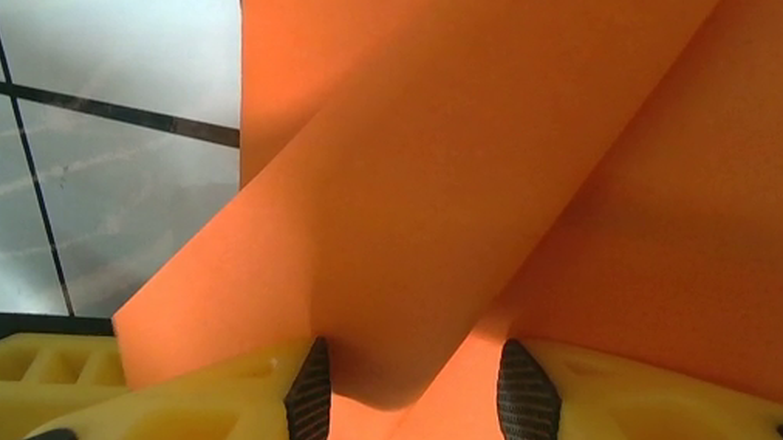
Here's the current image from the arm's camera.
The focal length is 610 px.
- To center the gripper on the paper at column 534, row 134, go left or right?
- right
